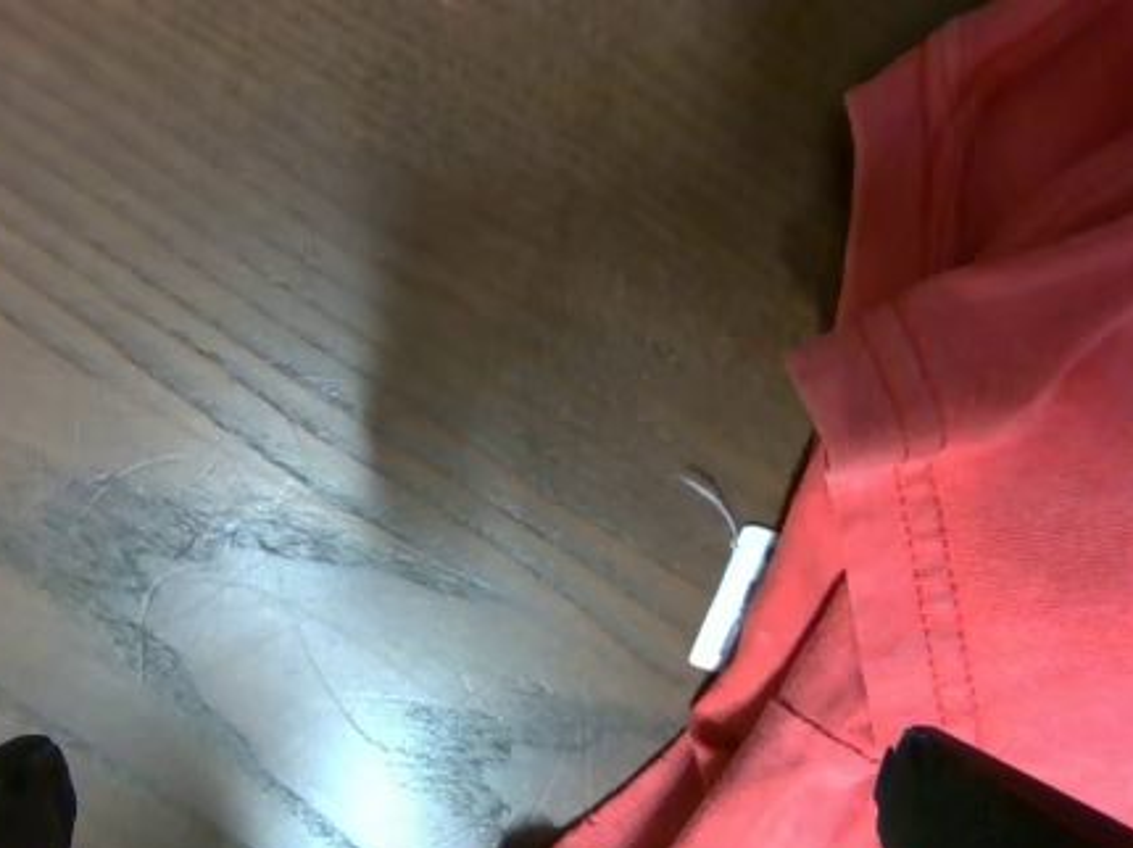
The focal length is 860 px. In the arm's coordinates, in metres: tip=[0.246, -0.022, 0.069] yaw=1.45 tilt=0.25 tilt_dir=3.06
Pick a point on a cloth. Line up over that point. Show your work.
Cloth: at (1039, 588)
Going straight down, the gripper lands at: (475, 557)
Error right in the picture ≈ 0.096 m
Error up in the picture ≈ 0.005 m, after correcting for the viewing angle (in raw pixels, the point is below the landing spot)
Picture right, in the arm's axes = (cos(yaw), sin(yaw)) = (cos(1.45), sin(1.45)) = (0.121, 0.993)
Picture up, in the arm's axes = (-sin(yaw), cos(yaw)) = (-0.993, 0.121)
Move = error right * picture right + error up * picture up = 0.096 * (0.121, 0.993) + 0.005 * (-0.993, 0.121) = (0.007, 0.096) m
Goal = tip + move = (0.246, -0.022) + (0.007, 0.096) = (0.253, 0.074) m
Length of the move = sqrt(0.007^2 + 0.096^2) = 0.096 m
Already lined up (within 0.02 m)? 0.096 >= 0.02, so no
